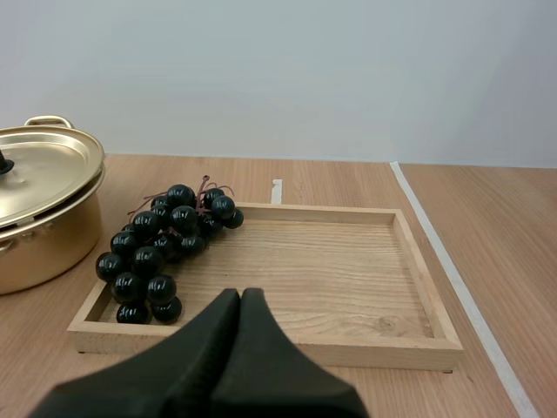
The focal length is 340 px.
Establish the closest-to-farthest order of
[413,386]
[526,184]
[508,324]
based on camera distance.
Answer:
[413,386]
[508,324]
[526,184]

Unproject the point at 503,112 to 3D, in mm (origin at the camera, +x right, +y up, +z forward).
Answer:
(286, 128, 432)

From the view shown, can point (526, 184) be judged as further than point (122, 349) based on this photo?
Yes

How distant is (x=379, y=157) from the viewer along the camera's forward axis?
474 mm

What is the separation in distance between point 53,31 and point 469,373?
532 mm

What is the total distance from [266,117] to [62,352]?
1.099 ft

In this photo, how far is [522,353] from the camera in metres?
0.239

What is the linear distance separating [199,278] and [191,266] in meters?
0.017

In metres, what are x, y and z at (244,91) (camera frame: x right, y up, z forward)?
(-0.047, 0.152, 0.426)

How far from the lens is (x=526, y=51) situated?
39.0cm

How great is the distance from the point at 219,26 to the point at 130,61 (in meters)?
0.119

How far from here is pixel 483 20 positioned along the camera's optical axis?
0.372 m

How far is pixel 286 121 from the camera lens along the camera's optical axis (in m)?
0.448

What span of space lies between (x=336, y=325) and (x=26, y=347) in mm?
221

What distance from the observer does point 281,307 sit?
0.261 m

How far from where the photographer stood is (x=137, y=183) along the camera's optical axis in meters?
0.420

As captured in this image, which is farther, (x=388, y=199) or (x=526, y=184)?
(x=526, y=184)

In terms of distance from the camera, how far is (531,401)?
21.1cm

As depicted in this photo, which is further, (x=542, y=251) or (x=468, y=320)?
(x=542, y=251)

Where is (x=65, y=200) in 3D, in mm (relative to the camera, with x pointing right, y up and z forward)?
(-169, 9, 264)

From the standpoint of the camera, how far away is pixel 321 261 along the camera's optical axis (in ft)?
0.993

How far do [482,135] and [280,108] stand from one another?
10.72 inches

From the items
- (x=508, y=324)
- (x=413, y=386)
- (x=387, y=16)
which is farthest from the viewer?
(x=387, y=16)
